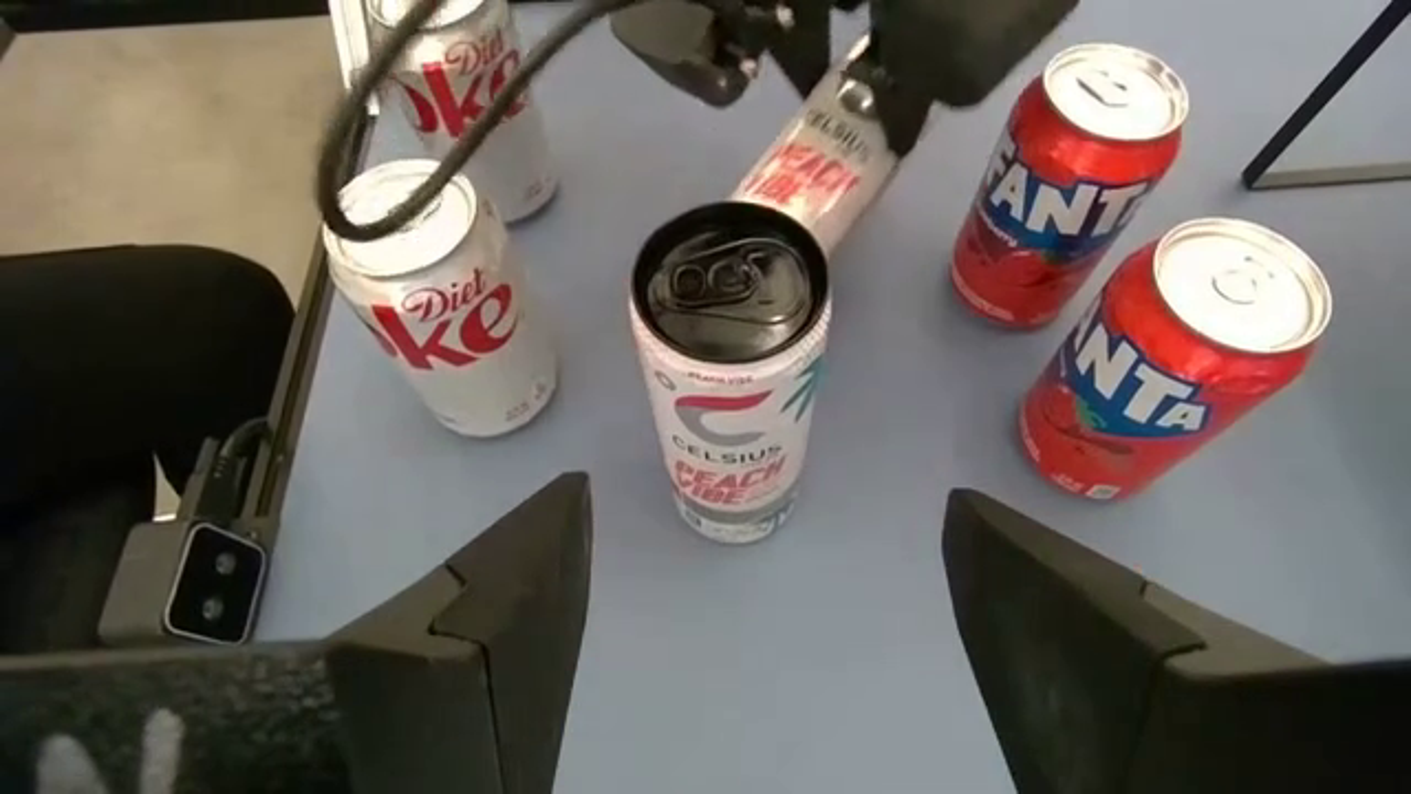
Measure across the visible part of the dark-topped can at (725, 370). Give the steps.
Actual size ≈ 5.3 cm
Endpoints: (640, 356), (816, 386)
Size in pixels = sqrt((816 - 640)^2 + (386 - 356)^2) = 179 px
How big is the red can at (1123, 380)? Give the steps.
Actual size ≈ 12.2 cm
Endpoints: (1028, 450), (1301, 252)
Size in pixels = sqrt((1301 - 1028)^2 + (450 - 252)^2) = 337 px
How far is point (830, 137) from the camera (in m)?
0.264
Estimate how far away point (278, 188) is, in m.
1.577
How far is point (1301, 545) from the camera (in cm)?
30.6
